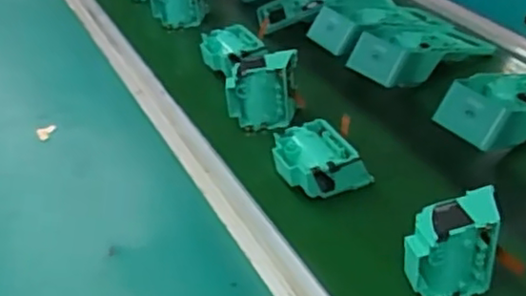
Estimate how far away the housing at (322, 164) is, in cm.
62.3
